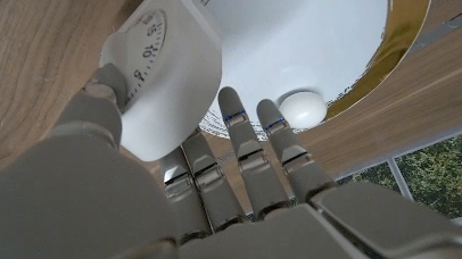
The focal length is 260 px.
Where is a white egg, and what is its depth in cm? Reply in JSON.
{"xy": [303, 107], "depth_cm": 31.3}
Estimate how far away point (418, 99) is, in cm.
37.6
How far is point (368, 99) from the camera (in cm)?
36.3
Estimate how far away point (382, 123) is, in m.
0.42
